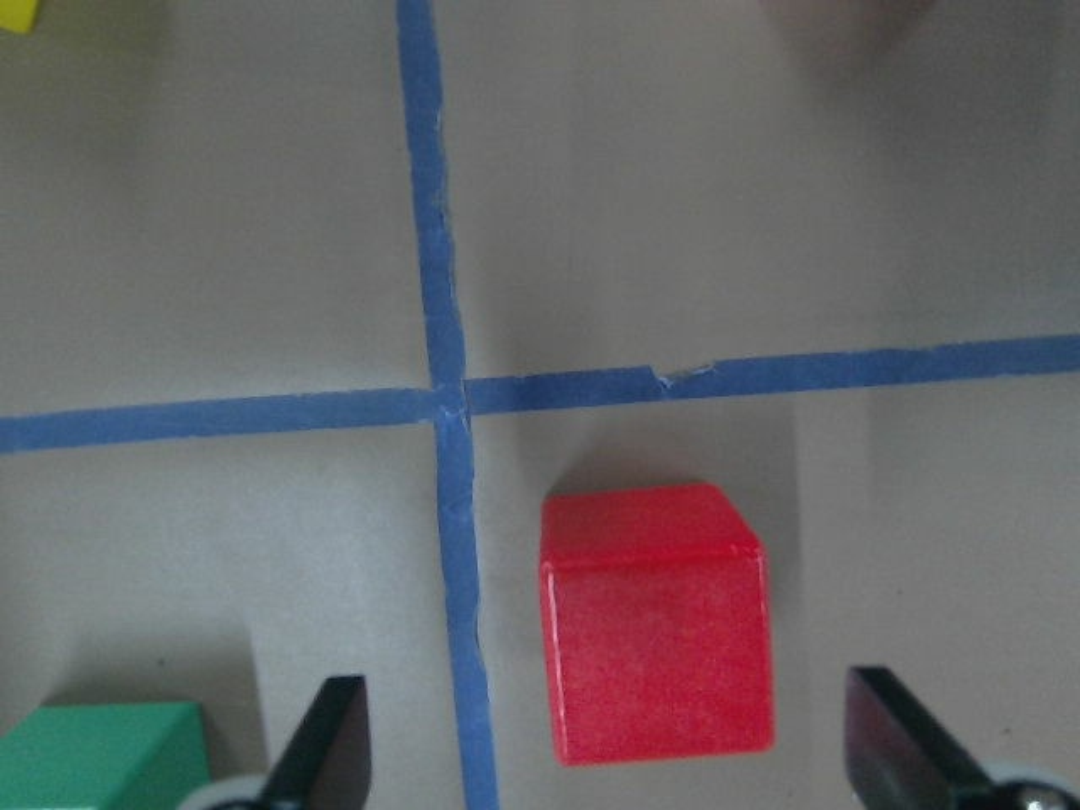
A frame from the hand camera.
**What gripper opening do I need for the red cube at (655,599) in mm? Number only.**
48

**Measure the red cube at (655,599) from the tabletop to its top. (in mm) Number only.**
49

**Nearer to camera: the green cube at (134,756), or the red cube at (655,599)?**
red cube

